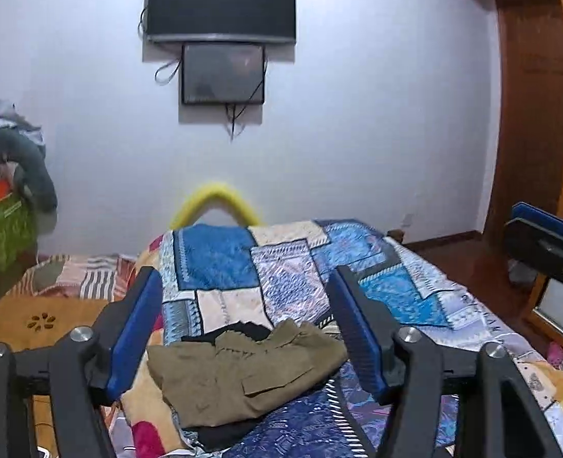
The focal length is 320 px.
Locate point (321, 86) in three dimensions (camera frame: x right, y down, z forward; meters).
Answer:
(0.230, -0.748, 1.554)

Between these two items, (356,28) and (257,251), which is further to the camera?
(356,28)

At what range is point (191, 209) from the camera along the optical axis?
5.140ft

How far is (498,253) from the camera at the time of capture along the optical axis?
6.982 ft

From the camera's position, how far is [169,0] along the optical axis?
1108mm

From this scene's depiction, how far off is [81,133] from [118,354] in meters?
1.600

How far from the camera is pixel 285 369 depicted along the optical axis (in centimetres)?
48.6

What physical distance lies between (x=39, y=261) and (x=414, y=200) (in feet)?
7.820

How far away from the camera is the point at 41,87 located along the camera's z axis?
43.99 inches

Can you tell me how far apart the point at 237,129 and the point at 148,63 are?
562 mm

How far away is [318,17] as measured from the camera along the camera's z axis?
1.401 metres

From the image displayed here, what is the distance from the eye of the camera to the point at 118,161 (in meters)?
1.390

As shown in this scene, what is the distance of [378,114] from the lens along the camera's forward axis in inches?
67.58

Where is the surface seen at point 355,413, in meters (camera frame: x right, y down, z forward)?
(0.113, 0.268, 0.393)

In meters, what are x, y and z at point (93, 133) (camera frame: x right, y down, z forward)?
(-0.918, -0.454, 1.300)

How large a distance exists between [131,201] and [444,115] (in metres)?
2.047

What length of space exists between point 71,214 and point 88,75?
73.5cm

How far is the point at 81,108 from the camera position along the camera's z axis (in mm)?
1235

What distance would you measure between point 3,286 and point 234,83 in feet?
4.810

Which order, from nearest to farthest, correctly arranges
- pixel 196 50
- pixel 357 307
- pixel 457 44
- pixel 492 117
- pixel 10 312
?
pixel 357 307 < pixel 10 312 < pixel 196 50 < pixel 457 44 < pixel 492 117

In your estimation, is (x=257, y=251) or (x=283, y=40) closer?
(x=257, y=251)

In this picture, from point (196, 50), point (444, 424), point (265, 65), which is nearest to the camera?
point (444, 424)

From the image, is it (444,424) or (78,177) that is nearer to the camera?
(444,424)
